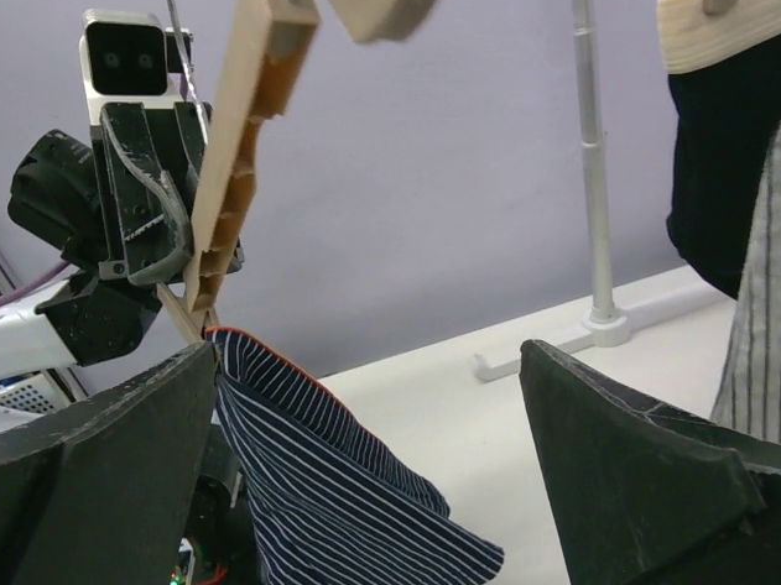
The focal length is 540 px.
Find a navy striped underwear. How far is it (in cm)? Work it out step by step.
Location: (354, 526)
Edges: (260, 554), (369, 433)
Size in the image = √((369 − 260)² + (554 − 433)²) = 163 px
True size ≈ 9.9 cm
Distance from the camera = focal length × true size / size in the image = 540 × 9.9 / 163 = 32.8 cm
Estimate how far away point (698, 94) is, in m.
0.25
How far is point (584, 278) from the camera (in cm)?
85.2
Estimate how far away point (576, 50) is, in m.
0.54
